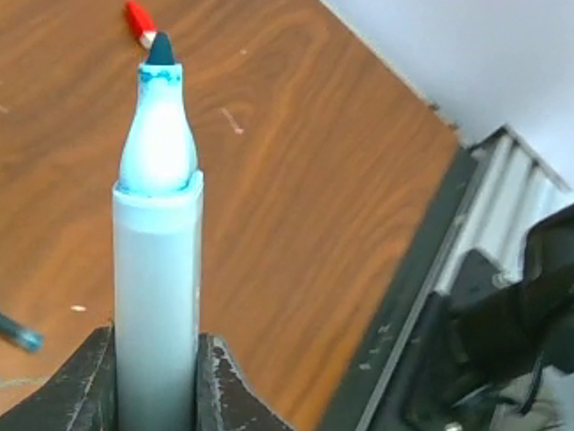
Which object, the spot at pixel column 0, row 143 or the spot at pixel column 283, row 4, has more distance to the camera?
The farther one is the spot at pixel column 283, row 4.
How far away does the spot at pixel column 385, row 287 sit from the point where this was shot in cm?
Looks like 54.7 cm.
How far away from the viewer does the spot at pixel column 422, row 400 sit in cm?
Approximately 49.5 cm.
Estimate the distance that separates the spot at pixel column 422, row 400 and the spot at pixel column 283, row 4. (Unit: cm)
Straight line: 37.9 cm.
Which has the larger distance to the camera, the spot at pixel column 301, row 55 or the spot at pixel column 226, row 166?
That would be the spot at pixel column 301, row 55.
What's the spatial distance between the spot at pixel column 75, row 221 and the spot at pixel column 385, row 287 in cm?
Straight line: 25.2 cm.
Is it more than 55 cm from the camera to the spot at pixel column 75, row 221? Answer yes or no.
no
